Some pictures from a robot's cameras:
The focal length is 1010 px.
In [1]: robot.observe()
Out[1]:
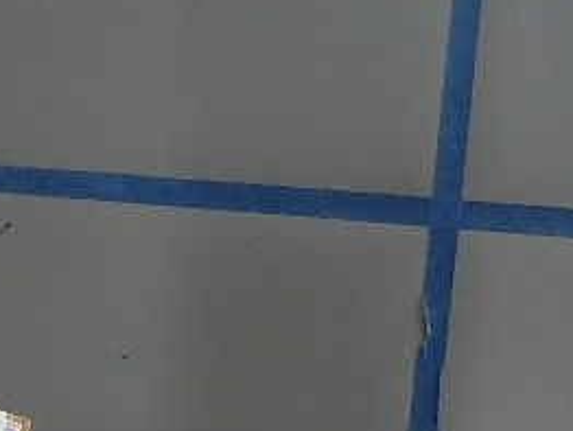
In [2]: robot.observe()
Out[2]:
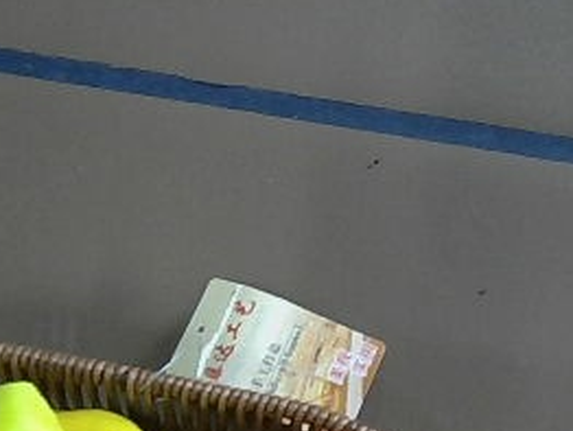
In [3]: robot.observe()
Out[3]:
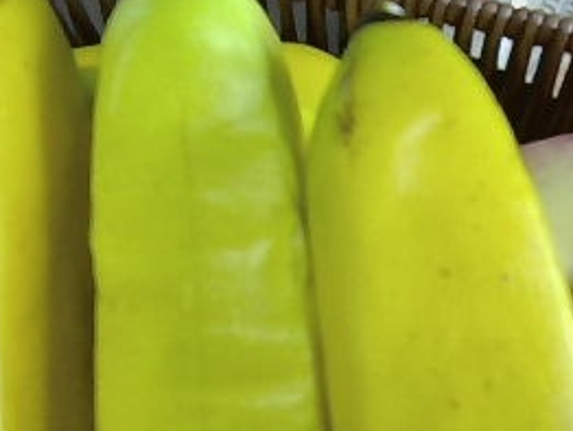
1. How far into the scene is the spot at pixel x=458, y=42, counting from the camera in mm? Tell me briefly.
213 millimeters or so.
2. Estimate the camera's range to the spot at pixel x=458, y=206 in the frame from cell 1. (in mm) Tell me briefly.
Maybe 343 millimeters.
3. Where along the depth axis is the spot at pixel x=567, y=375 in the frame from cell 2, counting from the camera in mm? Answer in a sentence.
It's 360 millimeters away.
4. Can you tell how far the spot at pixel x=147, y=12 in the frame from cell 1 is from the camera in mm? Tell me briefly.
380 millimeters from the camera.
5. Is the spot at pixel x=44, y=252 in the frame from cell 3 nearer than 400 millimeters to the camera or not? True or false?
true
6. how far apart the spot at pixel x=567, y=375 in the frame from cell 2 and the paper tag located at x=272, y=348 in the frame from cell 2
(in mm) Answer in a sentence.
My estimate is 109 millimeters.
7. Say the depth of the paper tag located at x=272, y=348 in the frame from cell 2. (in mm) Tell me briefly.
Around 373 millimeters.
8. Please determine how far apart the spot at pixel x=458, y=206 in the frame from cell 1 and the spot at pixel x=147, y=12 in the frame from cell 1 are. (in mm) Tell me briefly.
Just about 132 millimeters.
